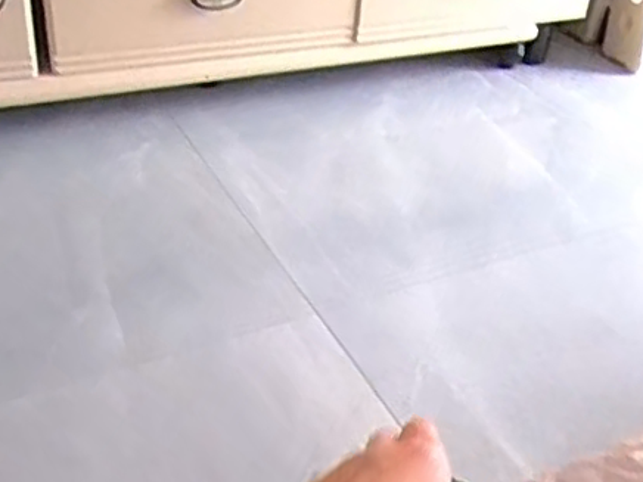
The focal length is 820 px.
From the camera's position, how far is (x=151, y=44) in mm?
1509

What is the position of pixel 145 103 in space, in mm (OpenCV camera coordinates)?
(-340, -265, 1571)

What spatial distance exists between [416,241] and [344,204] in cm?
15.9

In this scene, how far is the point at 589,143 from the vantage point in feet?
6.02

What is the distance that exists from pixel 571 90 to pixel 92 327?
4.421 feet

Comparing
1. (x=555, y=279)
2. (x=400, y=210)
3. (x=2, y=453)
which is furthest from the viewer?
(x=400, y=210)

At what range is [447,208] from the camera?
1504 mm

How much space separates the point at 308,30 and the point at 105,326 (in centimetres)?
78.4

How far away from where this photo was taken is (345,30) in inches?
65.50

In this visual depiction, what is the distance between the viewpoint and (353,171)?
5.189 feet

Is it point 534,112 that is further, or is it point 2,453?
point 534,112

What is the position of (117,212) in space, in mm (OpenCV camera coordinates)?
(-328, -45, 1316)

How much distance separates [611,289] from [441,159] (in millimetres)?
483

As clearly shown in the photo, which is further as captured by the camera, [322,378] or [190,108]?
[190,108]

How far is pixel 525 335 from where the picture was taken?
1.20 metres

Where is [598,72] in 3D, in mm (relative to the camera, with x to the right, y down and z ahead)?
(695, -423, 2051)

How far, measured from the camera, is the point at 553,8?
1.90 meters

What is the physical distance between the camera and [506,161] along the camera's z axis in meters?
1.72

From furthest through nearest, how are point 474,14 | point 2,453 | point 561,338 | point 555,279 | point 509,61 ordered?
point 509,61 → point 474,14 → point 555,279 → point 561,338 → point 2,453

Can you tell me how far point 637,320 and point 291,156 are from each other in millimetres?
697

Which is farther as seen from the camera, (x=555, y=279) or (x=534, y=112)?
(x=534, y=112)

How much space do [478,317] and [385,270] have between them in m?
0.16

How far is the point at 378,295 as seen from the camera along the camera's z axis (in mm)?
1235
